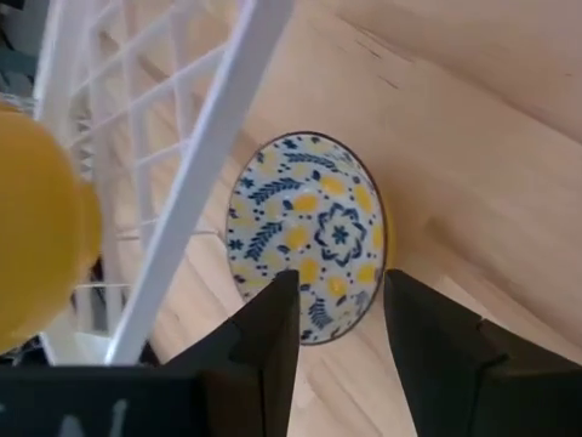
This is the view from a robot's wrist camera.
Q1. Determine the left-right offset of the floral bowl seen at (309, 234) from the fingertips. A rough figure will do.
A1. 10 millimetres to the left

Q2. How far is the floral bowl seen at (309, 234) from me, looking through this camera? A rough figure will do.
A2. About 276 millimetres

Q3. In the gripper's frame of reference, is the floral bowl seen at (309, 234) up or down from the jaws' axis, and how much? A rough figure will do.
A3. 47 millimetres down

